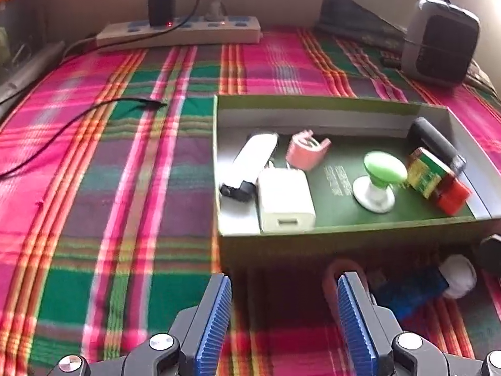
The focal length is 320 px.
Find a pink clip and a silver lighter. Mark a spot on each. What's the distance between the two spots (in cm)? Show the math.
Pink clip: pixel (307, 150), depth: about 22.2 cm
Silver lighter: pixel (250, 164), depth: about 22.9 cm
Offset across the image: about 4.2 cm
Depth offset = 22.9 - 22.2 = 0.7 cm
Distance = sqrt(offset across the image^2 + depth offset^2) = sqrt(4.2^2 + 0.7^2) = 4.3 cm
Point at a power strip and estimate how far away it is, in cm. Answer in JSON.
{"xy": [181, 31], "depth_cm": 39.9}
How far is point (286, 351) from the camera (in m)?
0.156
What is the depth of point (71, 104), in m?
0.284
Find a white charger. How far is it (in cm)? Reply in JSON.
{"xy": [286, 200], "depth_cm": 19.7}
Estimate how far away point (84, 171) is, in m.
0.222
